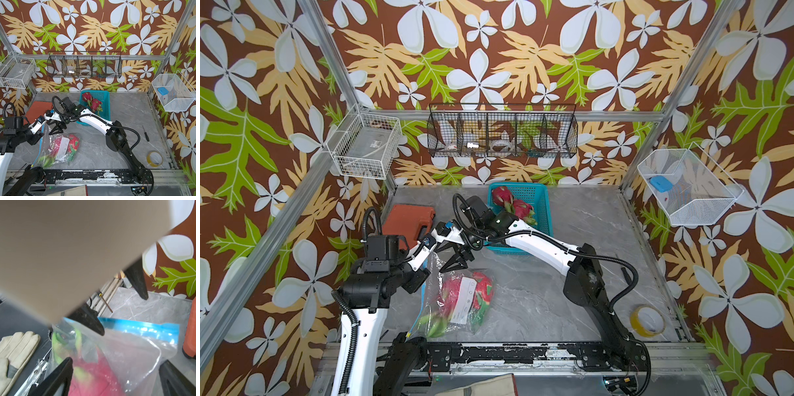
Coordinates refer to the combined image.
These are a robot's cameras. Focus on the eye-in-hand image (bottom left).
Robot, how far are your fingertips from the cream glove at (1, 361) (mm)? The gap between the jaw tips and the cream glove at (1, 361) is about 421 mm.
